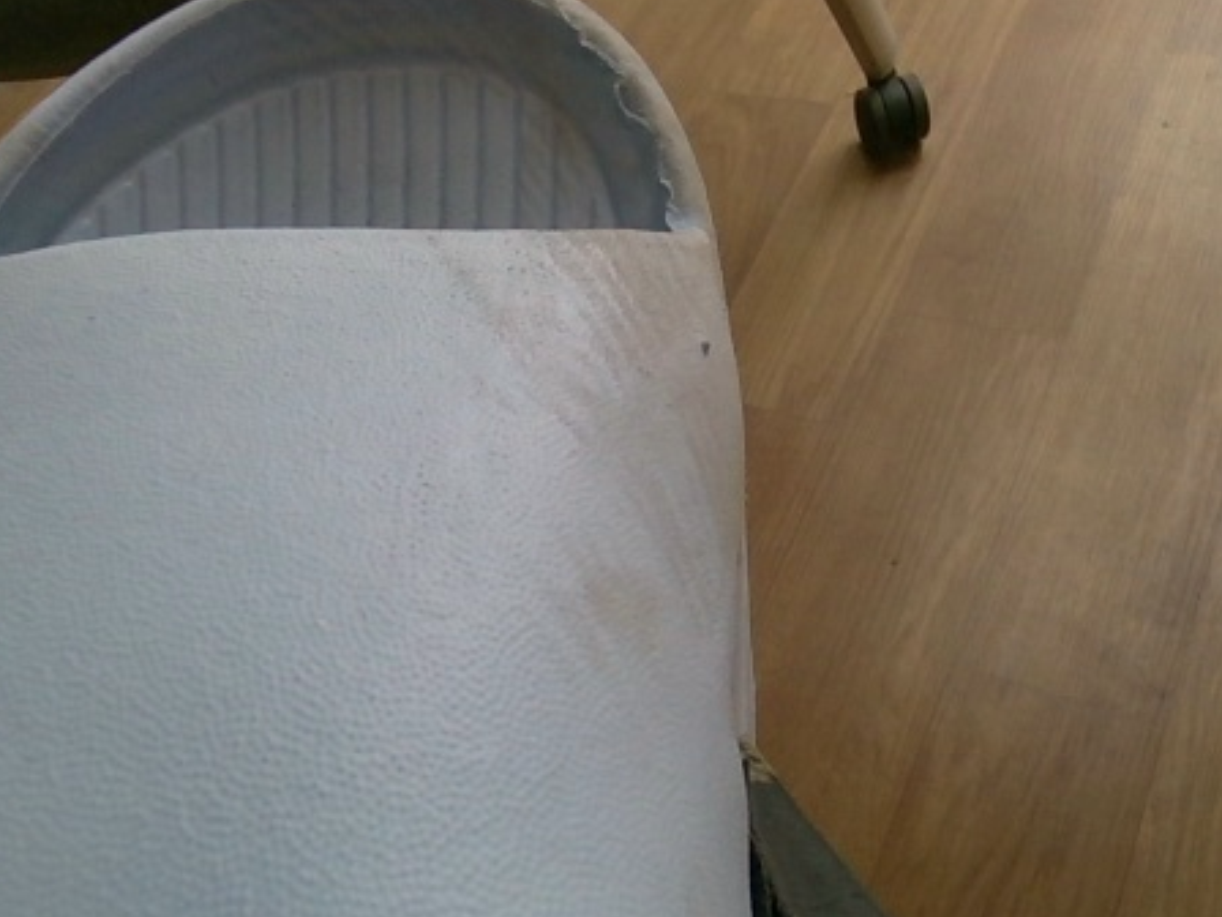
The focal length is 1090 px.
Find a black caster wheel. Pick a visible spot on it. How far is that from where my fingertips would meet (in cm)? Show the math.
Where the fingertips would meet: at (669, 779), depth ≈ 10.2 cm
Black caster wheel: at (893, 118), depth ≈ 73.7 cm
Forward = object depth - fingertip depth = 73.7 - 10.2 = 63.5 cm
Right of the fingertips ≈ 20.8 cm
Down from the fingertips ≈ -31.4 cm
Straight-line distance = √(forward² + right² + down²) = √(63.5² + 20.8² + (-31.4)²) = 73.8 cm
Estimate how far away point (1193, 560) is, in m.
0.571
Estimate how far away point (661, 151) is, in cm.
9.2
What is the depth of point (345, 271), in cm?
7.4
